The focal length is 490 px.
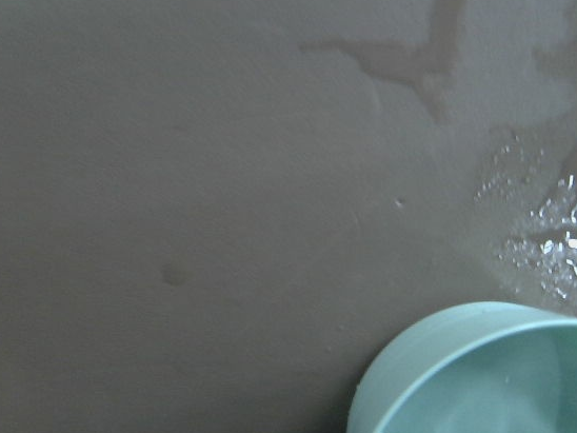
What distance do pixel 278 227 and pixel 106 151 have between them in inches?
2.39

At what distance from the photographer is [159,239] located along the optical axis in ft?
0.535

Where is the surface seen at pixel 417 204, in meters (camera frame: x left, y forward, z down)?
(-0.045, 0.170, -0.004)

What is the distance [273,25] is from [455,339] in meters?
0.121

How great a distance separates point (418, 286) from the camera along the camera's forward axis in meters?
0.176

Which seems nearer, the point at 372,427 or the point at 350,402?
the point at 372,427

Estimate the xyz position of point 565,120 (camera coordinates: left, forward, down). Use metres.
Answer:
(-0.097, 0.170, -0.034)

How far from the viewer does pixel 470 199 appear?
17.2 centimetres

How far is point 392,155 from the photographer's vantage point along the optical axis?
0.166 m

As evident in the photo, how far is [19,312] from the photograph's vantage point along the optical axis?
0.163 meters

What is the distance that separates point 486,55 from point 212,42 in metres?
0.091

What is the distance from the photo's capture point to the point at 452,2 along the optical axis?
0.159 meters

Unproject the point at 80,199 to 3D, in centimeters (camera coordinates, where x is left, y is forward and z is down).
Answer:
(6.7, 15.8, -0.5)

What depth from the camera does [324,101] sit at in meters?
0.160

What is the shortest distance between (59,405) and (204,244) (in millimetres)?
75

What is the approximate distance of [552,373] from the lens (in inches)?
7.19

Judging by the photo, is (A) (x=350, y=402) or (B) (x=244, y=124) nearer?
(B) (x=244, y=124)

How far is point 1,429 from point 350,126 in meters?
0.158

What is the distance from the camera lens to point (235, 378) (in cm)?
17.5

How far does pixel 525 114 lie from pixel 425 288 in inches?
2.74

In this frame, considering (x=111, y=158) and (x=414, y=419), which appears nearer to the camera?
(x=111, y=158)
